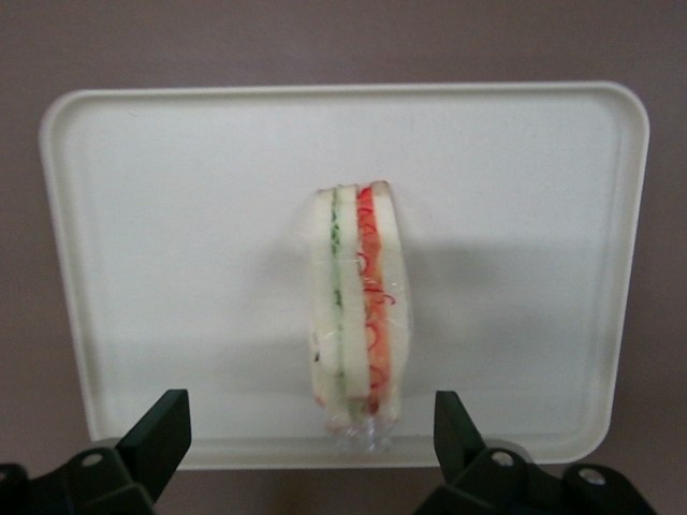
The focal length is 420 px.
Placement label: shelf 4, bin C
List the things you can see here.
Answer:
There is a wrapped sandwich, a white tray, a brownish surface and two black gripper fingers.
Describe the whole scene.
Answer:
A sandwich in clear wrapping sits near the middle of a pale tray, with green and red-orange fillings showing between white slices. The tray rests on a plain brownish surface. Two black gripper fingers reach in from the bottom of the view.
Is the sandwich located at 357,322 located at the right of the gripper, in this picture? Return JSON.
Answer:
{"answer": true}
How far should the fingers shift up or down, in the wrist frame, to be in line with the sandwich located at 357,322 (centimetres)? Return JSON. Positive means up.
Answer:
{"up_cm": 1.3}
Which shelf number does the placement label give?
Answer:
Shelf 4
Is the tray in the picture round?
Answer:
No, the tray is rectangular with rounded corners.
